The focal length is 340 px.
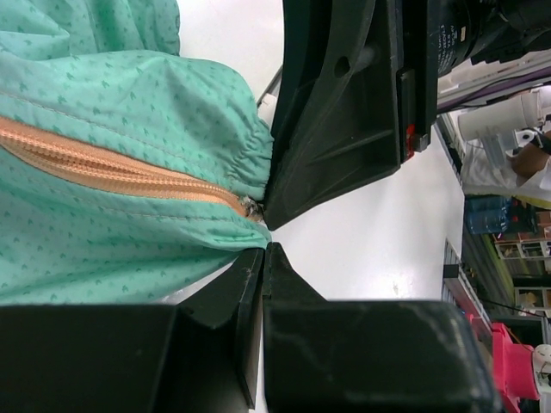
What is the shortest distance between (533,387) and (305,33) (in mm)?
921

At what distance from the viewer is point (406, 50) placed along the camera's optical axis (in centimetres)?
15.7

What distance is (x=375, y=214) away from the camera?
1.534 ft

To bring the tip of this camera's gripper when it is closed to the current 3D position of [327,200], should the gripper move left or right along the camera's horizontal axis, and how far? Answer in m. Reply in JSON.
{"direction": "right", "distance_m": 0.032}

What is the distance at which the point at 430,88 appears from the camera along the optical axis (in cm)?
16.8

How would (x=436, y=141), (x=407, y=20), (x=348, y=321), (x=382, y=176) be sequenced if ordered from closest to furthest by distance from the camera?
(x=348, y=321), (x=407, y=20), (x=382, y=176), (x=436, y=141)

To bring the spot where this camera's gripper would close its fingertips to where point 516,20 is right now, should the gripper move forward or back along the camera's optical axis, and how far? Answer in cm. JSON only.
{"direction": "forward", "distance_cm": 2.7}

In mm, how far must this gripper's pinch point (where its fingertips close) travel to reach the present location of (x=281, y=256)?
30

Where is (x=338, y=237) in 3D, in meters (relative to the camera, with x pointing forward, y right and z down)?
(0.388, 0.070, 0.031)

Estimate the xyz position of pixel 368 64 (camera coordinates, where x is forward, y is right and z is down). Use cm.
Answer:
(15.3, 4.2, -6.7)

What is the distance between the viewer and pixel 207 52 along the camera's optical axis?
0.276 metres

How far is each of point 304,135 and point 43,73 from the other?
0.102 m

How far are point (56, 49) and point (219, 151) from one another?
91mm

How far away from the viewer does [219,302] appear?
8.0 centimetres

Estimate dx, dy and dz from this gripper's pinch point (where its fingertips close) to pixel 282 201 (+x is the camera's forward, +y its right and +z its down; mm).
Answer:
(14, 8, -21)

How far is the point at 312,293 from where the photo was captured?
3.42 inches

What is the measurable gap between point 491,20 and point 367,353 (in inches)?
8.57

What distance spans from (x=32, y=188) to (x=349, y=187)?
0.457 ft

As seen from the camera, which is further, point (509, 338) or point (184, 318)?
point (509, 338)

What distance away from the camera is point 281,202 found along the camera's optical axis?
0.537ft

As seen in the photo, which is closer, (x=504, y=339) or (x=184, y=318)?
(x=184, y=318)

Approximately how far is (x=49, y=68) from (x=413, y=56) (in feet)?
0.490

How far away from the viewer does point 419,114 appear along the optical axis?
177mm

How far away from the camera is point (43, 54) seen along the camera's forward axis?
0.478 ft

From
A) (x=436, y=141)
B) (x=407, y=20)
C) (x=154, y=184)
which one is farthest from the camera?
(x=436, y=141)

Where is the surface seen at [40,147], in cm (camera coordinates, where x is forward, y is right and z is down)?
(10.1, -7.2, -1.9)

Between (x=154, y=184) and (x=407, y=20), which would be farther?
(x=407, y=20)
